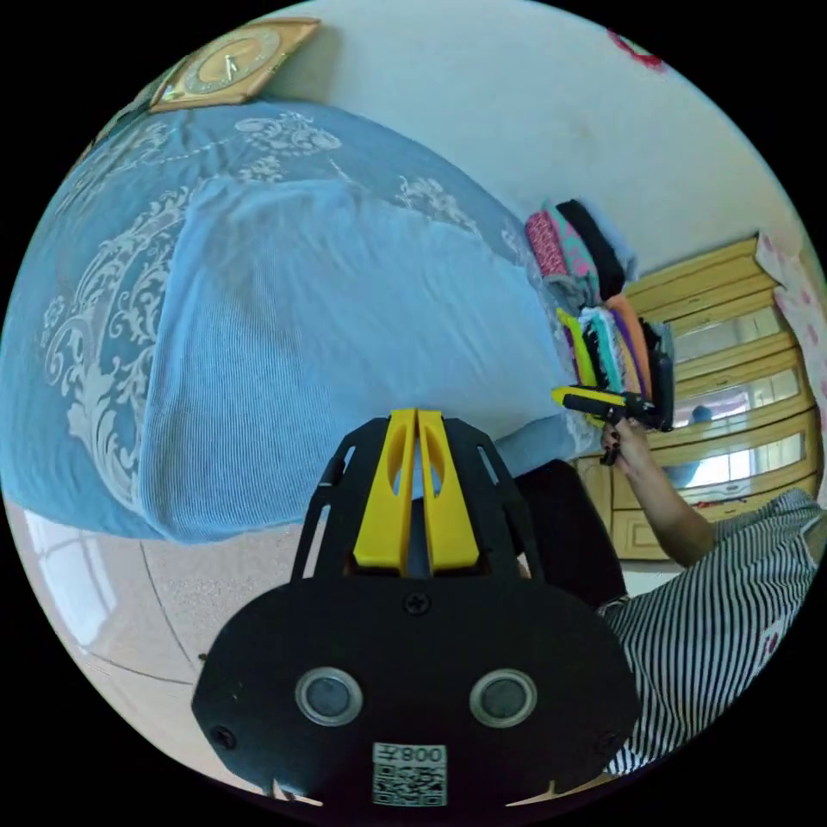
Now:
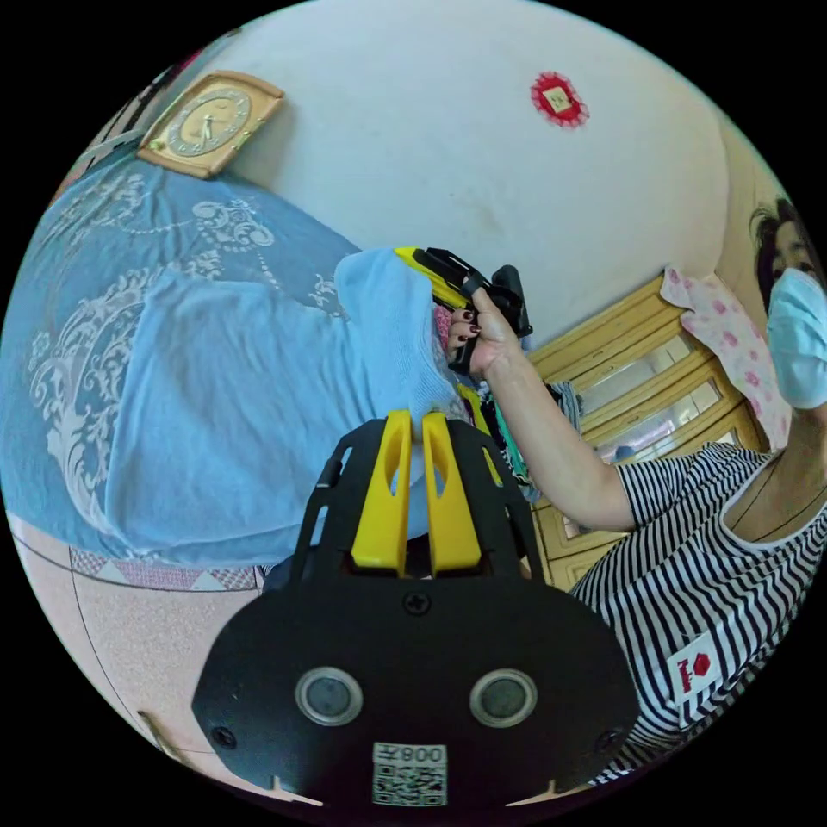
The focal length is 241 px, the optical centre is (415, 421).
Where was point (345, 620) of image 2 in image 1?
on the gripper
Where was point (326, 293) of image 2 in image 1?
[414, 195]
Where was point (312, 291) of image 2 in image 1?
[398, 192]
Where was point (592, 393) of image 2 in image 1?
[684, 342]
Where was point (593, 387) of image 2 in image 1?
[687, 336]
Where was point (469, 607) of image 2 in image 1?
on the gripper
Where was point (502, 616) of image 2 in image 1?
on the gripper
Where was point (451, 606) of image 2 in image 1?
on the gripper
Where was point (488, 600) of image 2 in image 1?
on the gripper
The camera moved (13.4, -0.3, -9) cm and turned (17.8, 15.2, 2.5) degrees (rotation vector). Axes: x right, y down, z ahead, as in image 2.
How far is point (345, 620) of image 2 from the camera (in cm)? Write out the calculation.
Match in image 1: it moves with the camera, so can't triangulate
Estimated depth ≈ 4.3 cm
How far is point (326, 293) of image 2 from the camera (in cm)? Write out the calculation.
Match in image 1: (414, 195)
Lens distortion: too large to triangulate
Estimated depth ≈ 75.2 cm
